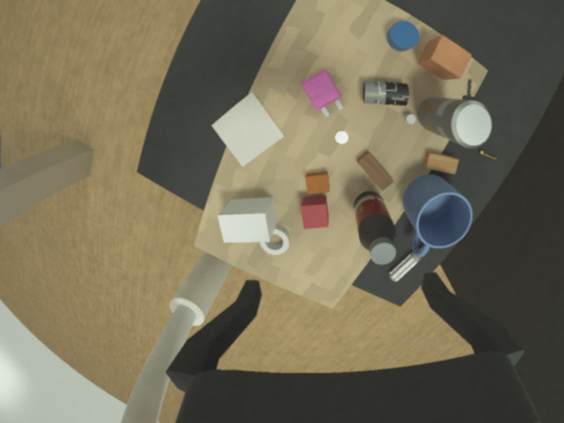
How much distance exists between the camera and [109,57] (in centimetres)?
100.0

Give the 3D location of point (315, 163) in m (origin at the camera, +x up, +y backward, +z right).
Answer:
(0.073, -0.411, 0.051)

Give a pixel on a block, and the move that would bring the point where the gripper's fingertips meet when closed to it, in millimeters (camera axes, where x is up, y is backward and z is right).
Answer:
[317, 182], offset (85, -261, 20)

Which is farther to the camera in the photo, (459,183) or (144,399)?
(459,183)

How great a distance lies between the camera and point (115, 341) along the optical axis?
199.8cm

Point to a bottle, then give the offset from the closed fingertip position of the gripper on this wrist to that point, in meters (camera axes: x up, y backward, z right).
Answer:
(375, 226), offset (0.023, -0.173, 0.080)

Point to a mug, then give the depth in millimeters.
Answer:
(438,215), 404 millimeters

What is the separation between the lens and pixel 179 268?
4.655 feet

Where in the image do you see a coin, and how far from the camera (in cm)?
[341,137], 38.5 cm

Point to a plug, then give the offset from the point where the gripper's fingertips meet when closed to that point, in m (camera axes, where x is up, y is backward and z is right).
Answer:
(322,91), offset (0.208, -0.205, 0.019)

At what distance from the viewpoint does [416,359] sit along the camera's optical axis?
145.8 cm

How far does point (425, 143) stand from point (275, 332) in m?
1.43

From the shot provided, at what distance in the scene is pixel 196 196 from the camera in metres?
0.47

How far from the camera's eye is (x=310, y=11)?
0.32 metres

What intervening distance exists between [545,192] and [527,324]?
367mm

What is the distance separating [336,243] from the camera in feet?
1.51

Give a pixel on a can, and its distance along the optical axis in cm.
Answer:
(456, 120), 22.8 cm

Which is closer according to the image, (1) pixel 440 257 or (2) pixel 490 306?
(1) pixel 440 257

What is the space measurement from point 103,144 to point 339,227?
1.32 meters

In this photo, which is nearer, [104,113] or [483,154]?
[483,154]

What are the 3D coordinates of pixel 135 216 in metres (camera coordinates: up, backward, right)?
(-0.026, -1.331, -0.792)

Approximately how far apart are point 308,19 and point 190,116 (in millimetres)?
237

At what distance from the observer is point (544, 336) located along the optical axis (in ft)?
1.11
